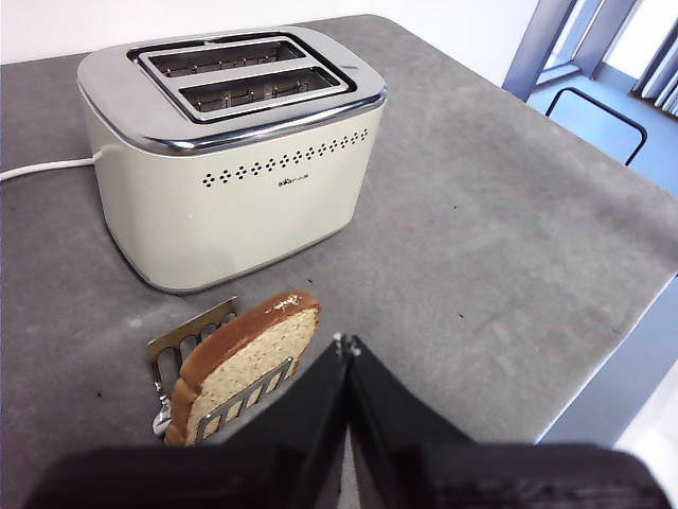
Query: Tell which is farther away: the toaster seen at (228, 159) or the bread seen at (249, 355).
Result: toaster
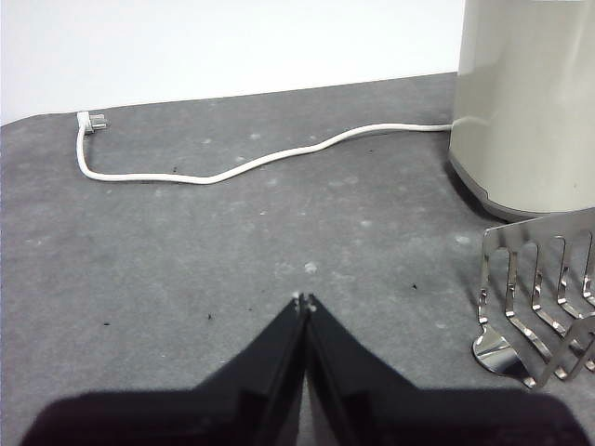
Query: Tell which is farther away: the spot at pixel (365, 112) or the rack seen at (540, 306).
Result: spot at pixel (365, 112)
